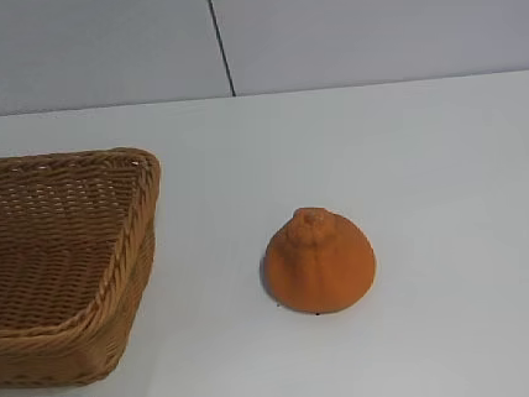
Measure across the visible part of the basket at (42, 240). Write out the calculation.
Actual size: about 20.0 cm
Opposite edges: (43, 156), (43, 386)
Apparent size = 386 - 156 = 230 px
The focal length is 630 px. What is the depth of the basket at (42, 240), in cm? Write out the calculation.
Depth = focal length * actual size / apparent size = 630 * 20.0 / 230 = 54.8 cm
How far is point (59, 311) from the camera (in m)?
0.556
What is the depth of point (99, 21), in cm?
70.7
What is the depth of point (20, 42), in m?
0.725
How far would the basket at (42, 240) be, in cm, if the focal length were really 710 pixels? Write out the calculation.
Depth = focal length * actual size / apparent size = 710 * 20.0 / 230 = 61.7 cm
